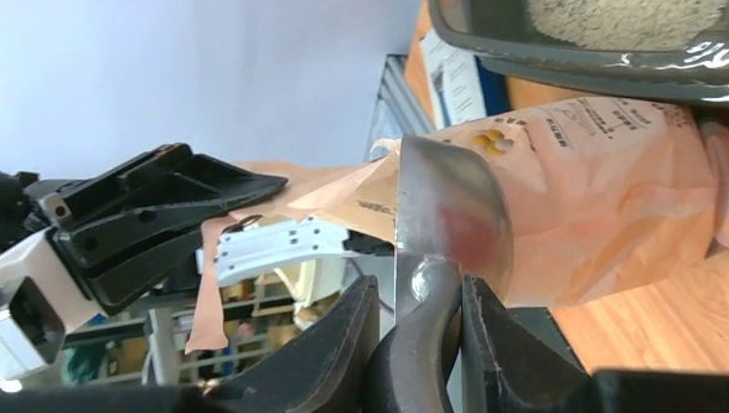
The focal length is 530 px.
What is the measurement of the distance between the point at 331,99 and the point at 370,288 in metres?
0.784

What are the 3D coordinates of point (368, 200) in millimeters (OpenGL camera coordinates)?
(3, 3, -270)

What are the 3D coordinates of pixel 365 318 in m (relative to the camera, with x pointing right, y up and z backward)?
(0.000, -0.023, -0.108)

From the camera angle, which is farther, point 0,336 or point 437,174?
point 0,336

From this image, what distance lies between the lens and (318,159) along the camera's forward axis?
3.176 feet

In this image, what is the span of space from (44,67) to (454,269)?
29.20 inches

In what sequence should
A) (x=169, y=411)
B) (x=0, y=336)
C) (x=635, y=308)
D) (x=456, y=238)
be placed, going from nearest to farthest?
(x=169, y=411) < (x=456, y=238) < (x=0, y=336) < (x=635, y=308)

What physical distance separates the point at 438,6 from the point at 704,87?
24.8 cm

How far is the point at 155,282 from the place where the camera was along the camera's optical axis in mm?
345

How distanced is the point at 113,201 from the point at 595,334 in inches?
15.85

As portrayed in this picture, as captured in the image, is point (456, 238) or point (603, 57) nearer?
point (456, 238)

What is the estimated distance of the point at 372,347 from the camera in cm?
10.9

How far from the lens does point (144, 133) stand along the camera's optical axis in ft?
2.711

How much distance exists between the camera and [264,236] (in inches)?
24.21

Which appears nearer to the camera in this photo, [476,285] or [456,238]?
[476,285]

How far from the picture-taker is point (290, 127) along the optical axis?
2.946 feet

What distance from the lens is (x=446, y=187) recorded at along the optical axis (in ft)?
0.547

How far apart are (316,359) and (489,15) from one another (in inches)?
18.73

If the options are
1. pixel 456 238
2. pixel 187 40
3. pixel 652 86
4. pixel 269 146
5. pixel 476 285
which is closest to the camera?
pixel 476 285

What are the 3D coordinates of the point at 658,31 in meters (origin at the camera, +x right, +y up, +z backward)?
(0.214, 0.127, -0.368)

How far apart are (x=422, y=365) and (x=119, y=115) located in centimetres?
79.8

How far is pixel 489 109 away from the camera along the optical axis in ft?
1.794

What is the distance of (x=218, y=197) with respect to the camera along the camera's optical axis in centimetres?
33.7
